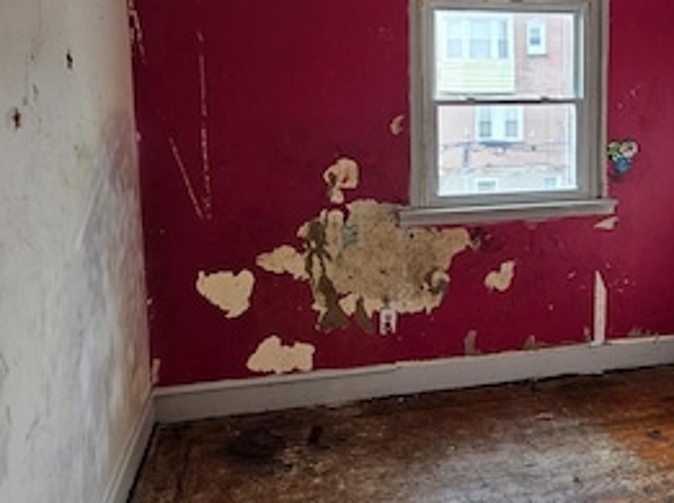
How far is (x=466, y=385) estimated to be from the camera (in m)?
3.24

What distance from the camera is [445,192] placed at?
3.10 m

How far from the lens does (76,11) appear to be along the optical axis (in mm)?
2025

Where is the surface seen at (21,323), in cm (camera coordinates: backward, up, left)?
(-161, -14, 67)

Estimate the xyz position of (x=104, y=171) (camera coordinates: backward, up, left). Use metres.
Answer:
(-2.36, 0.29, 0.75)

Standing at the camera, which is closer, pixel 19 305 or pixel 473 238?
pixel 19 305

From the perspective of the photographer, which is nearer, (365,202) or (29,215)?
(29,215)

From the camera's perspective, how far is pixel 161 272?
119 inches

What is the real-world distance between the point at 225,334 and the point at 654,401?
1936 millimetres

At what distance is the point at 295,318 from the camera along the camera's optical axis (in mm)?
3109

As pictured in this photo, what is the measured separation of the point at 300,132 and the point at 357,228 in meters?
0.50

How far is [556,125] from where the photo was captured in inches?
122

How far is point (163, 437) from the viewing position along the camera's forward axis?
301 centimetres

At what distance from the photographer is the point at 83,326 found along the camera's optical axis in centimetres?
210

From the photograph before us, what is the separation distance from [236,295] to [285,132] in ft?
2.43

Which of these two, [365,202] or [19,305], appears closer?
[19,305]

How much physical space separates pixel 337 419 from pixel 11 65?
79.2 inches

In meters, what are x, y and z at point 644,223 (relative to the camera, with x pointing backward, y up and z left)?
(-3.19, 0.15, -1.56)

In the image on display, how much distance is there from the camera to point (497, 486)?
244 cm

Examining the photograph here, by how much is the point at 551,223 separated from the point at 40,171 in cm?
226

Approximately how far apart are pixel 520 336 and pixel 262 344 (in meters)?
1.22
